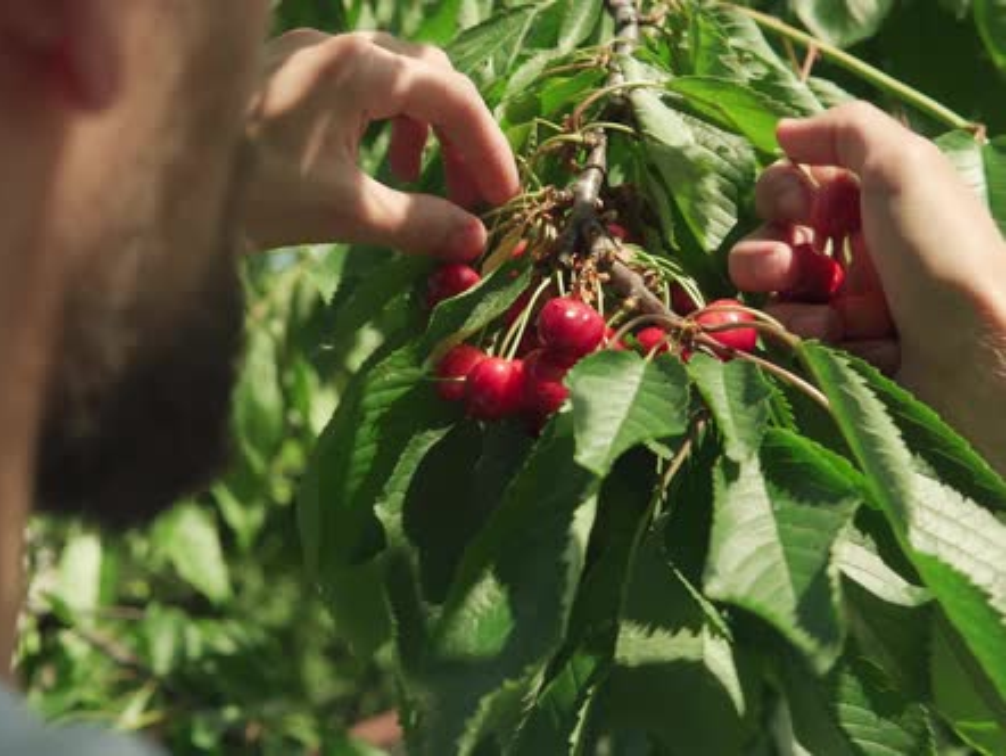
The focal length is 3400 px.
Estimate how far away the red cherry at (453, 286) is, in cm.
126.4
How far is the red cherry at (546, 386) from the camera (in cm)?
120.8
